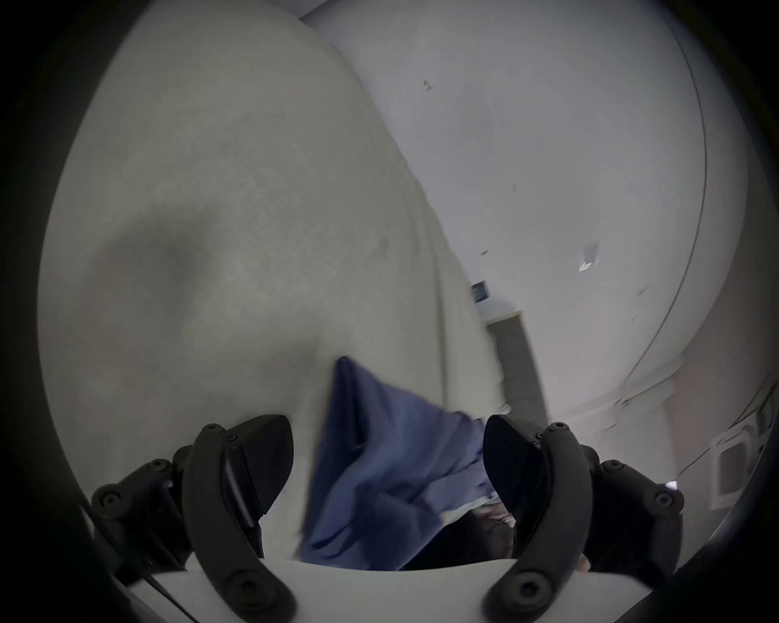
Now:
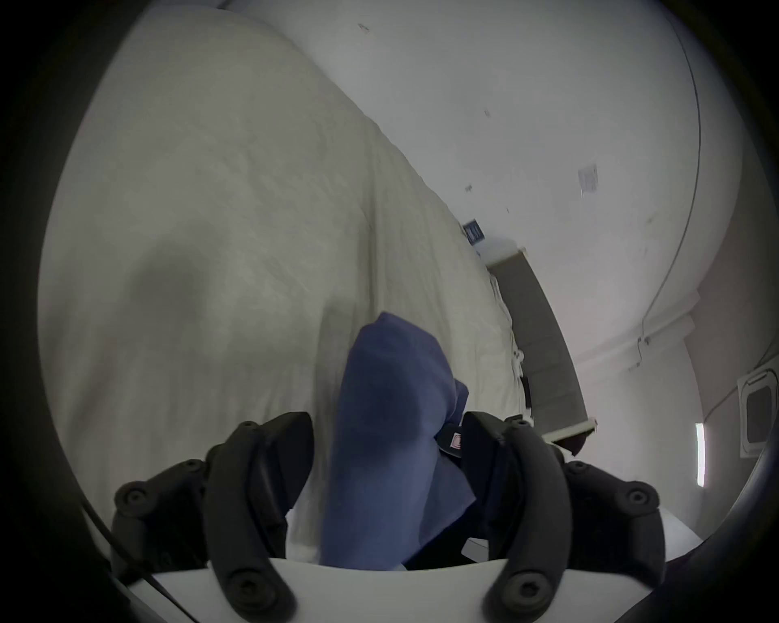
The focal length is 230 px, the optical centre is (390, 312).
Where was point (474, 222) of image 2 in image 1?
[482, 283]
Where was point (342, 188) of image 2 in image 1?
[427, 280]
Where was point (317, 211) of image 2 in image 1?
[422, 306]
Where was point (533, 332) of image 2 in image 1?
[520, 389]
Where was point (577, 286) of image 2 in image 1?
[565, 348]
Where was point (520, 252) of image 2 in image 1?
[518, 314]
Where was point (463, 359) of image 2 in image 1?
[474, 410]
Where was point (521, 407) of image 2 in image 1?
hidden
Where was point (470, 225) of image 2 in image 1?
[478, 285]
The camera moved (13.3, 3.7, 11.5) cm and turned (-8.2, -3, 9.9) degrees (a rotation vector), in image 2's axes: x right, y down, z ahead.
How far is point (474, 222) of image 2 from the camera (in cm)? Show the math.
Match in image 1: (482, 283)
Lens distortion: too large to triangulate
Depth ≈ 129.2 cm
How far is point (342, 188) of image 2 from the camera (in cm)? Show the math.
Match in image 1: (427, 280)
Lens distortion: too large to triangulate
Depth ≈ 27.0 cm
